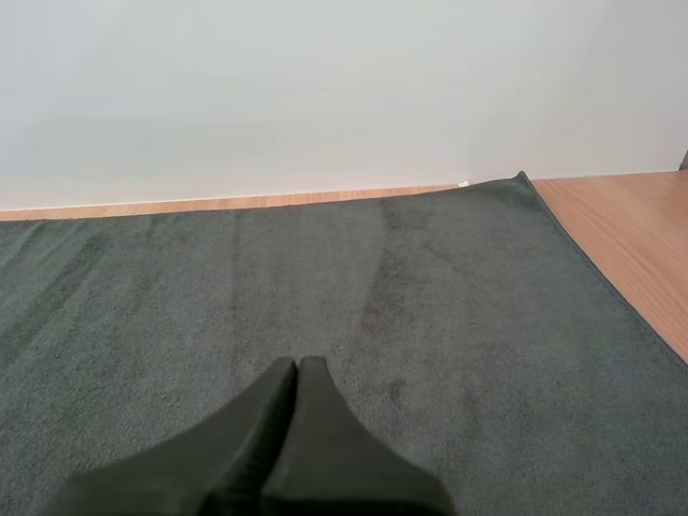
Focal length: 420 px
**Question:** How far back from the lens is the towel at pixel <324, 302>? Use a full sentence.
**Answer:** In this image, the depth of the towel at pixel <324, 302> is roughly 32.8 centimetres.

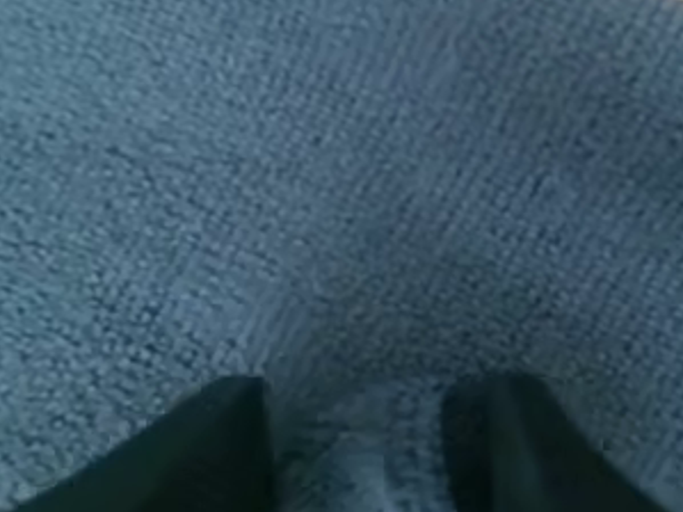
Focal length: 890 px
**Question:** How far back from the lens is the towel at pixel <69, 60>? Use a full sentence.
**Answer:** In this image, the depth of the towel at pixel <69, 60> is roughly 12.5 centimetres.

